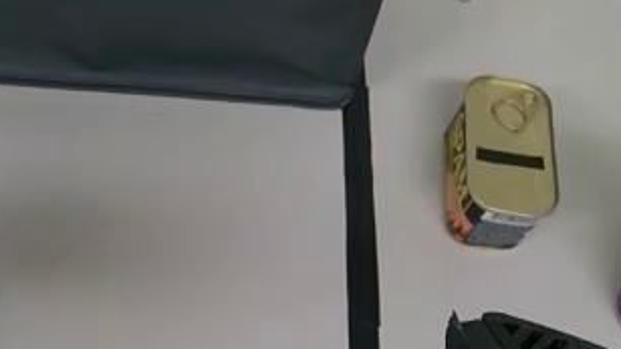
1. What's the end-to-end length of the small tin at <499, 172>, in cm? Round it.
11 cm
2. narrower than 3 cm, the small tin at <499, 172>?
No
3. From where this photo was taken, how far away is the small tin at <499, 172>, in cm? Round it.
48 cm
